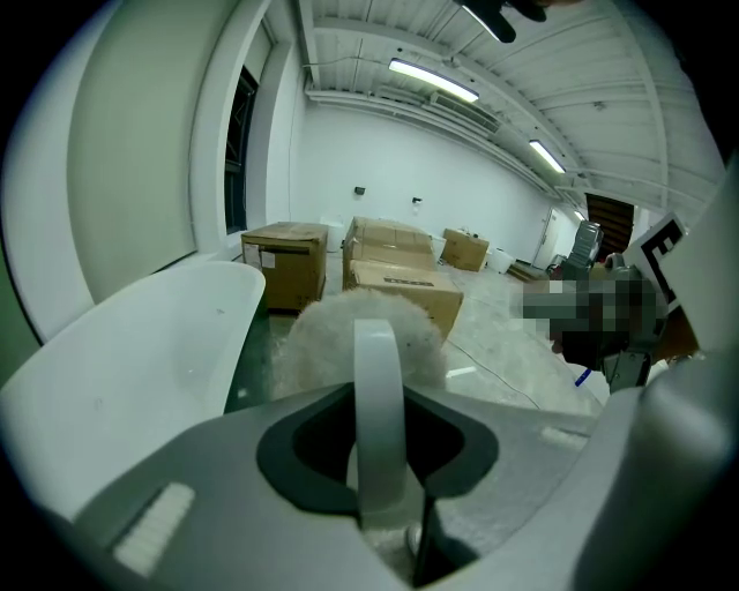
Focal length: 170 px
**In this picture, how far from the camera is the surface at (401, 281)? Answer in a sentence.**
Measured from the camera, the surface at (401, 281) is 30.7 inches away.

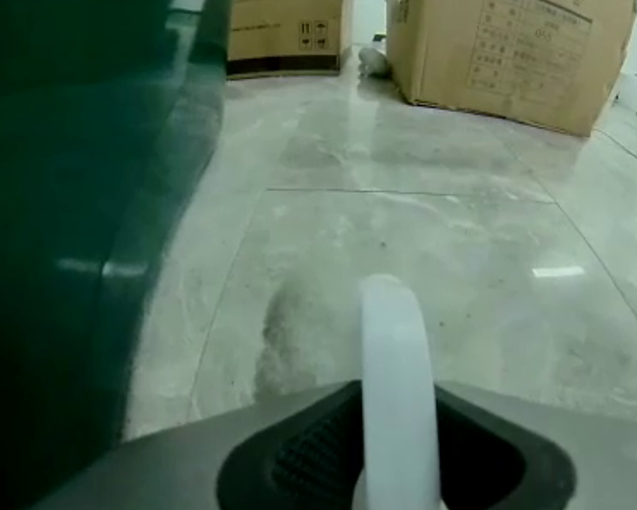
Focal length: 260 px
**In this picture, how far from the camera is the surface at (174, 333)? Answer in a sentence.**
Measured from the camera, the surface at (174, 333) is 7.4 inches away.

